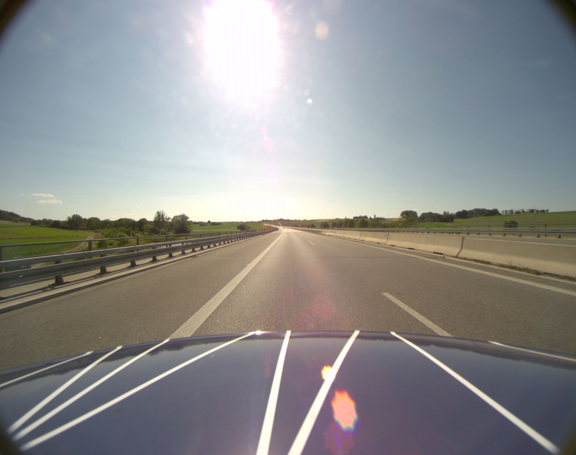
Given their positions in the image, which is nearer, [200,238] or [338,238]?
[200,238]

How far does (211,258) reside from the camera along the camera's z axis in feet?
37.7

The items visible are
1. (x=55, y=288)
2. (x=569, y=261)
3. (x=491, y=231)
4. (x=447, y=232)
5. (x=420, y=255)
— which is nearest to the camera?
(x=569, y=261)

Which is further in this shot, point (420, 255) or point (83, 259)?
point (420, 255)

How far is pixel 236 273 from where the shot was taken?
7.48 metres

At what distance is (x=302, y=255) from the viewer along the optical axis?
1168cm

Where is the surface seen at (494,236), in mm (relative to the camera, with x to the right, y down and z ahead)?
(21359, 681, 21011)

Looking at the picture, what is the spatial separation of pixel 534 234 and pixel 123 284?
2842 cm

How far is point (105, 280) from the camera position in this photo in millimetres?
6784

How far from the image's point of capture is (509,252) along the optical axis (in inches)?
248

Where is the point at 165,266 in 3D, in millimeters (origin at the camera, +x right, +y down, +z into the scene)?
(-5662, 1675, 9250)

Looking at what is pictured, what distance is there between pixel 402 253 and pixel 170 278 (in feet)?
36.6

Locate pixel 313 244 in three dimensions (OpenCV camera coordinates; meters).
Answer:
(2.23, 1.35, 18.91)

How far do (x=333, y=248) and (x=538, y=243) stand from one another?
48.0 ft

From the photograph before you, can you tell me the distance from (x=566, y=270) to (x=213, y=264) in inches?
453

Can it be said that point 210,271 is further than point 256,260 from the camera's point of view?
No

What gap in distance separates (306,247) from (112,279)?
39.5 feet

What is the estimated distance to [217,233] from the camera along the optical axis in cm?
2092

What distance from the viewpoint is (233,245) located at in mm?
20153

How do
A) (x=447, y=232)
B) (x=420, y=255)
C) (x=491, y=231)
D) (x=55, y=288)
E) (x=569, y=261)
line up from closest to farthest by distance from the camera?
(x=569, y=261) < (x=55, y=288) < (x=420, y=255) < (x=491, y=231) < (x=447, y=232)

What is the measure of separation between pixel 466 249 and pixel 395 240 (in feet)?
17.3

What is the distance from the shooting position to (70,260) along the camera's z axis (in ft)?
19.6

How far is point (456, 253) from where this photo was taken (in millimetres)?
8256
